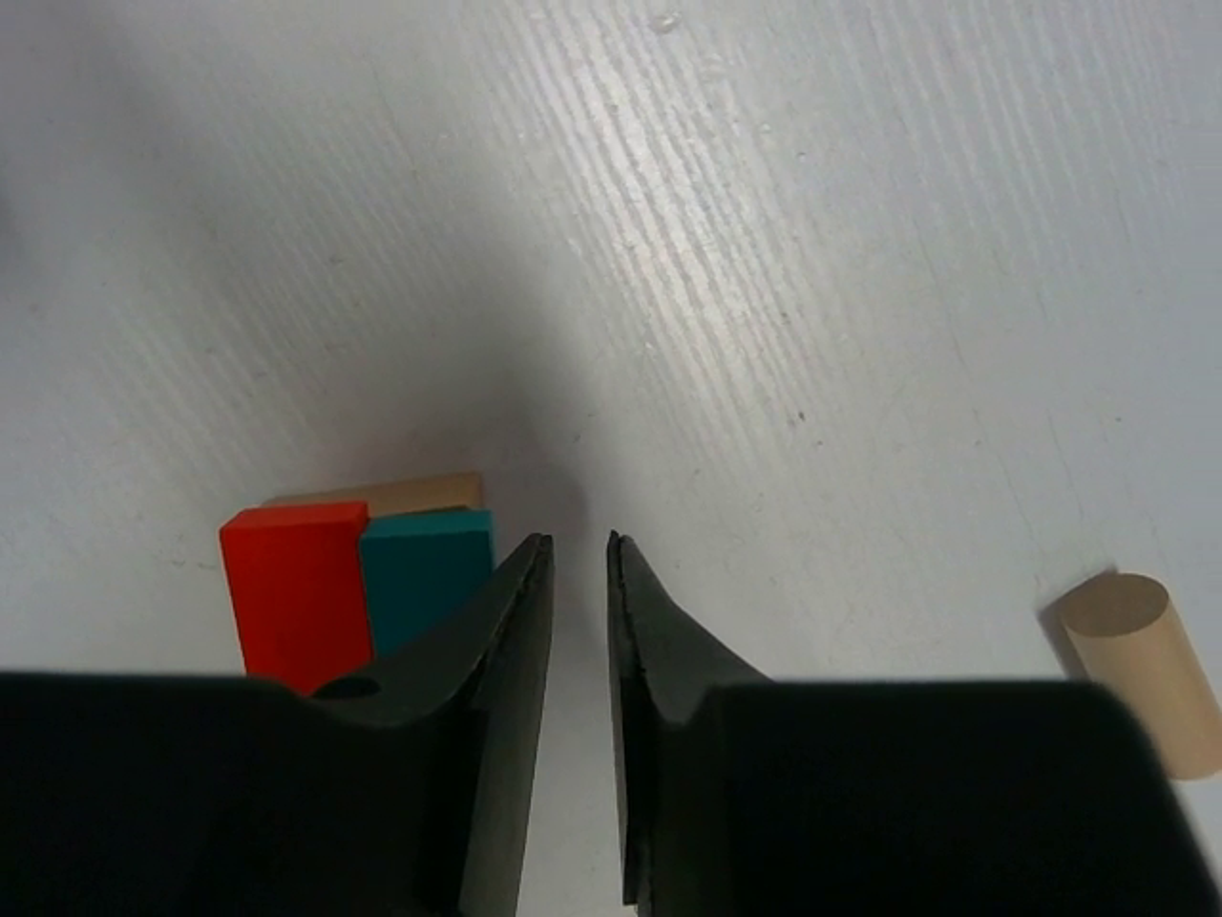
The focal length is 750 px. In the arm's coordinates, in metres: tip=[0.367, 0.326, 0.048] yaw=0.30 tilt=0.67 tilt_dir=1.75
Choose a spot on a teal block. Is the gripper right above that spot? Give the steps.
Teal block: pixel (426, 562)
Going straight down, the gripper lands at: (572, 510)
Error right in the image ≈ -0.029 m
Error up in the image ≈ 0.001 m
Image right, in the arm's axes = (cos(yaw), sin(yaw)) = (cos(0.30), sin(0.30)) = (0.955, 0.296)
Image up, in the arm's axes = (-sin(yaw), cos(yaw)) = (-0.296, 0.955)
Move = error right × image right + error up × image up = -0.029 × (0.955, 0.296) + 0.001 × (-0.296, 0.955) = (-0.028, -0.008) m
New position = tip + move = (0.367, 0.326) + (-0.028, -0.008) = (0.339, 0.318) m
Distance to move = √((-0.028)² + (-0.008)²) = 0.029 m
Lined up (within 0.02 m)? 0.029 ≥ 0.02, so no
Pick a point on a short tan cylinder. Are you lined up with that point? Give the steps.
Short tan cylinder: pixel (1121, 621)
Going straight down, the gripper lands at: (572, 510)
Error right in the image ≈ 0.132 m
Error up in the image ≈ -0.025 m
Image right, in the arm's axes = (cos(yaw), sin(yaw)) = (cos(0.30), sin(0.30)) = (0.955, 0.296)
Image up, in the arm's axes = (-sin(yaw), cos(yaw)) = (-0.296, 0.955)
Move = error right × image right + error up × image up = 0.132 × (0.955, 0.296) + (-0.025) × (-0.296, 0.955) = (0.133, 0.015) m
New position = tip + move = (0.367, 0.326) + (0.133, 0.015) = (0.500, 0.341) m
Distance to move = √(0.133² + 0.015²) = 0.134 m
Lined up (within 0.02 m)? 0.134 ≥ 0.02, so no
